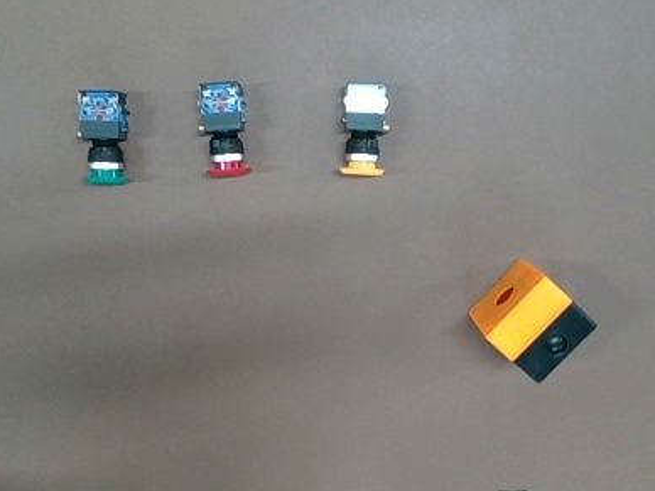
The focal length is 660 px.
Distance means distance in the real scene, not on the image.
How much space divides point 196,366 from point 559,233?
0.364 meters

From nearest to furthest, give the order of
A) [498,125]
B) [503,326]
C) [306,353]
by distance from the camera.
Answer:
[503,326]
[498,125]
[306,353]

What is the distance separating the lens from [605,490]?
64.9 centimetres

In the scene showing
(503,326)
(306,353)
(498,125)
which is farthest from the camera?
(306,353)

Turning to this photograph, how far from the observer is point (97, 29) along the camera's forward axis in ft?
1.867

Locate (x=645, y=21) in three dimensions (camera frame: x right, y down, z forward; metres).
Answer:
(0.275, -0.194, 0.560)

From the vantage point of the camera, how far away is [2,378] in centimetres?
63.1

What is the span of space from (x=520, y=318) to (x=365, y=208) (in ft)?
0.551

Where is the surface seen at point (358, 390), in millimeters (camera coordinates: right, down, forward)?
(31, 141, 631)

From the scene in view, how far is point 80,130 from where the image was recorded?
1.829ft

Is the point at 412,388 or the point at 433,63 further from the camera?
the point at 412,388

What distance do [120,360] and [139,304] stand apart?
6.0cm

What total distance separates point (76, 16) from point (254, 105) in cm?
16.6

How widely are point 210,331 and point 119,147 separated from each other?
0.611 feet

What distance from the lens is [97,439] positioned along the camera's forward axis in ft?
2.110

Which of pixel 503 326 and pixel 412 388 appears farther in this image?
pixel 412 388

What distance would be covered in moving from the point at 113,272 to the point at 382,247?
249 millimetres

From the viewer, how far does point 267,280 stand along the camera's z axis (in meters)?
0.610

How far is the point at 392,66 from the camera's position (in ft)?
1.876

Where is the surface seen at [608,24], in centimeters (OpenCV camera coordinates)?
(24.3, -19.1, 56.1)

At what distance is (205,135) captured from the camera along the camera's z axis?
58.6 cm

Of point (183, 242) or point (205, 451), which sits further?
point (205, 451)

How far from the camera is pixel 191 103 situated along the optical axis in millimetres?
580
